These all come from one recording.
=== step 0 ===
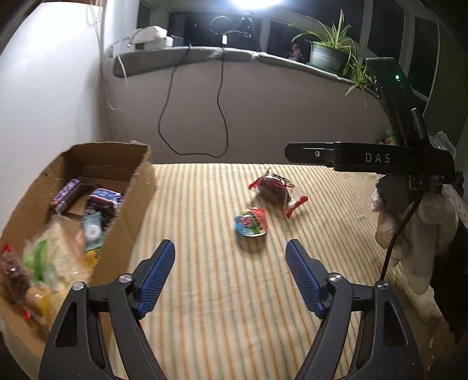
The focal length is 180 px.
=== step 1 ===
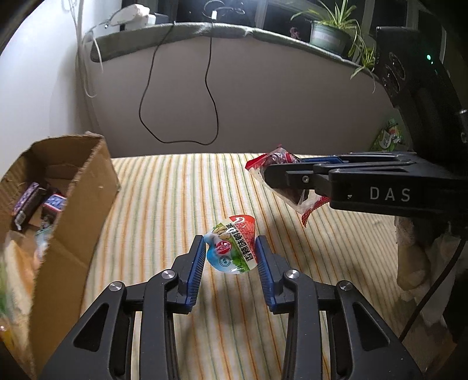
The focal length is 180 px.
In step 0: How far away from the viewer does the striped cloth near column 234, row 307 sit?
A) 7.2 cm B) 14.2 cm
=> B
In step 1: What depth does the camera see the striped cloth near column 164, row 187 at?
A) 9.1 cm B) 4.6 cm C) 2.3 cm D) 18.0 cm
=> D
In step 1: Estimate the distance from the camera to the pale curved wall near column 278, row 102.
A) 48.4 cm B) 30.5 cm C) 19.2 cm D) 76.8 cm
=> A
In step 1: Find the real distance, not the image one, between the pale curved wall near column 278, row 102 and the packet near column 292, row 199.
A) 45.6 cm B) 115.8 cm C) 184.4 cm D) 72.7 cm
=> A
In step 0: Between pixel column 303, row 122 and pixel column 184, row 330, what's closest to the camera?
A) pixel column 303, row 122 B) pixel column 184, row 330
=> B
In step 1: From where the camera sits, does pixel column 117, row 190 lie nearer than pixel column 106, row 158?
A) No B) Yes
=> A
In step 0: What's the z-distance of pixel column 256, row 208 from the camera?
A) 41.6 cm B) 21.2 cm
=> B
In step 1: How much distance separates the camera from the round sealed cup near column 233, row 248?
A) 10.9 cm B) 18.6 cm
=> A
